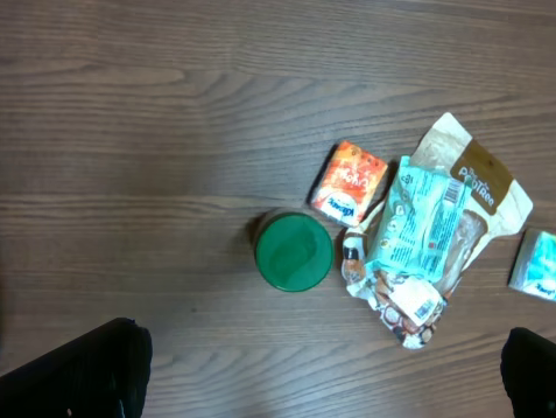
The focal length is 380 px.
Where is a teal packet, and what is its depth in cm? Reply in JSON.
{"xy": [427, 197], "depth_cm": 38.0}
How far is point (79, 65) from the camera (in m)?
0.35
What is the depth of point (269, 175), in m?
0.39
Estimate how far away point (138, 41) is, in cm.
35.7
